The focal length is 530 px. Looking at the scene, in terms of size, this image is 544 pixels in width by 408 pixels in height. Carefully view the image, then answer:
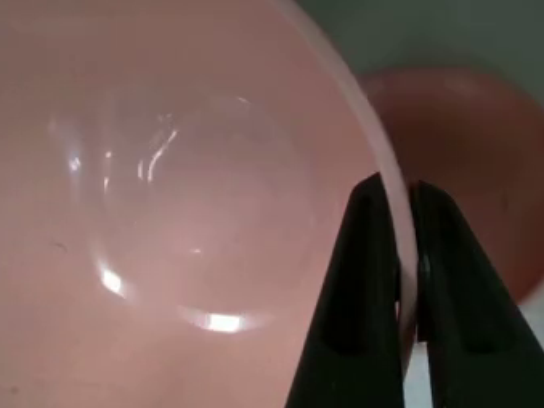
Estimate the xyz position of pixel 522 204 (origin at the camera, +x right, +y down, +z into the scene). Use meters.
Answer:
(0.127, 0.001, 0.250)

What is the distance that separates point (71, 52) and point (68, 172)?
41mm

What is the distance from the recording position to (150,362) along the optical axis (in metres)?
0.18

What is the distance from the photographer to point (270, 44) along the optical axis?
0.450ft

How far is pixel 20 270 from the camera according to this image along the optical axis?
0.18 meters

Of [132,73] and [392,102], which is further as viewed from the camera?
[392,102]

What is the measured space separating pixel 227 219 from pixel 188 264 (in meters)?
0.02

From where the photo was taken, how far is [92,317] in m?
0.18

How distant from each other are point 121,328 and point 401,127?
0.19 metres

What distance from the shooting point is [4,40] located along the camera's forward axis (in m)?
0.16

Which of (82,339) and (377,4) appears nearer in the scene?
(82,339)

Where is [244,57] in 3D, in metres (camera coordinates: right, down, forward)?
(-0.007, -0.040, 0.148)

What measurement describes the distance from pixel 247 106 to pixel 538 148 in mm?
173

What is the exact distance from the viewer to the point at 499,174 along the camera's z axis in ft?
0.86

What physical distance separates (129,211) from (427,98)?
0.615 ft

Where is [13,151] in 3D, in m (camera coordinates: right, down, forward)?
(-0.077, -0.016, 0.178)

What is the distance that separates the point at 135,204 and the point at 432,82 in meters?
0.19

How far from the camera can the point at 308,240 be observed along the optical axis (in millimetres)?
165

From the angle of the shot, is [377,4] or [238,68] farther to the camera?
[377,4]

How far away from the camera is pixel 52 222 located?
185 millimetres

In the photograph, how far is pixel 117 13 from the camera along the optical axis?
0.491ft
